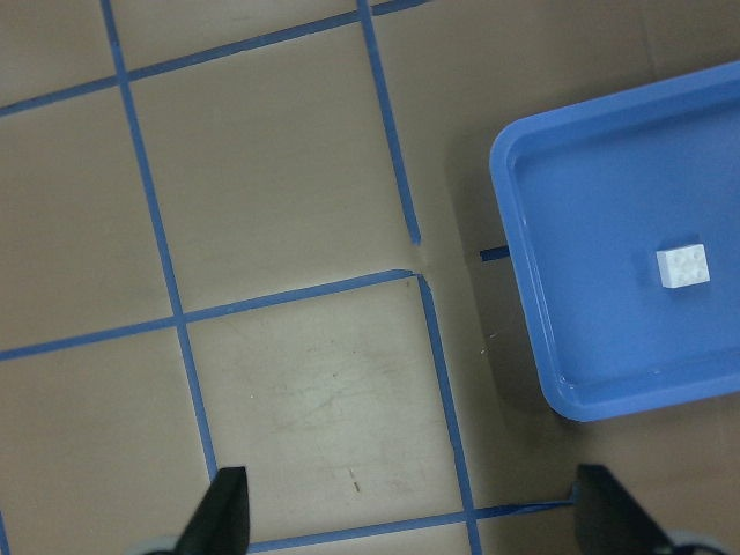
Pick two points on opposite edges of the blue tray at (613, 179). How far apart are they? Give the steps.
True size: about 26.5 cm
Edges: (610, 96), (678, 402)
Apparent size = sqrt((678 - 610)^2 + (402 - 96)^2) = 313 px
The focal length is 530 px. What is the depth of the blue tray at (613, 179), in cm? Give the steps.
Depth = focal length * true size / apparent size = 530 * 26.5 / 313 = 44.9 cm
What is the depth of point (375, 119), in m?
0.496
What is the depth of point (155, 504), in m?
0.539
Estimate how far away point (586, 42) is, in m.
0.475
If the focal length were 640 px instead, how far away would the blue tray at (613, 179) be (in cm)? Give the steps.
Depth = focal length * true size / apparent size = 640 * 26.5 / 313 = 54.2 cm
